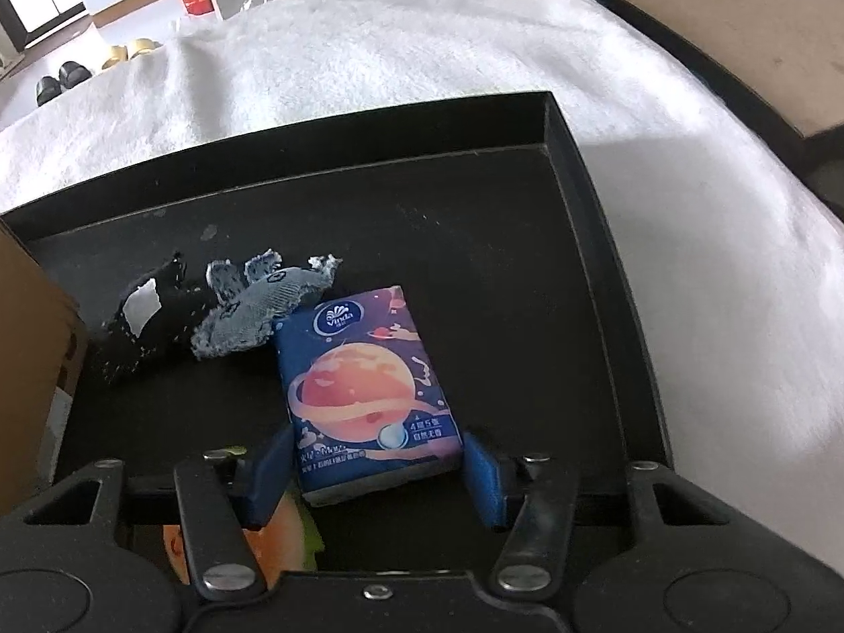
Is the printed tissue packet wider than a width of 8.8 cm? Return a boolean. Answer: false
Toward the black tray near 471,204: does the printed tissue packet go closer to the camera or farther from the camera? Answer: farther
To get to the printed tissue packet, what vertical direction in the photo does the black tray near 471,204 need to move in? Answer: down
